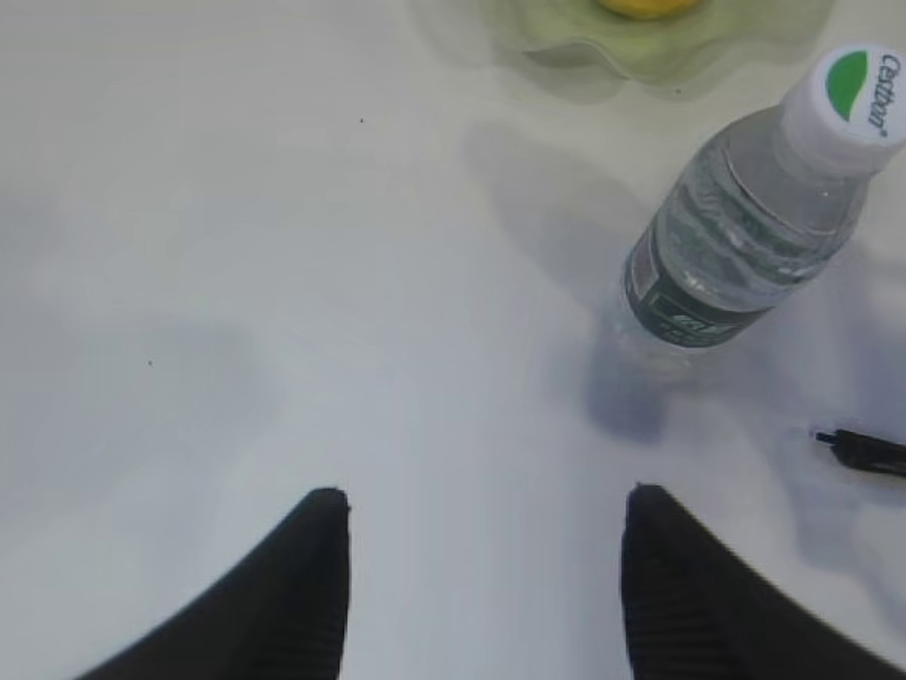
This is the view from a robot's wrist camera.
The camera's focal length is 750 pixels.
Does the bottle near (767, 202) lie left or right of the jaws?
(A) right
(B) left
(A)
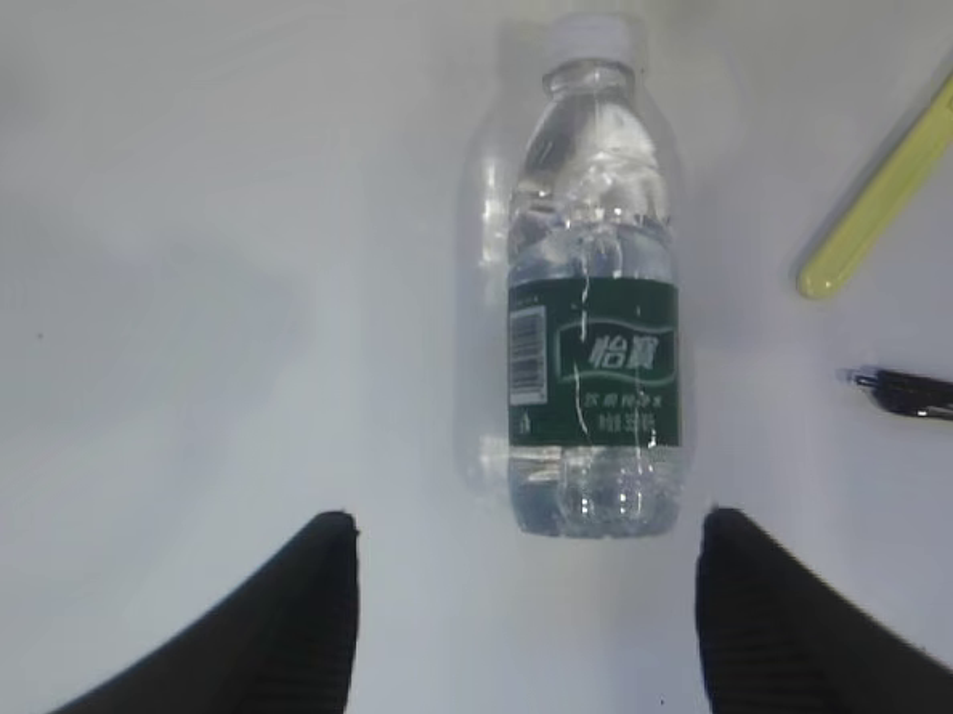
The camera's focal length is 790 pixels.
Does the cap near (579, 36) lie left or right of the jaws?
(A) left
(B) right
(B)
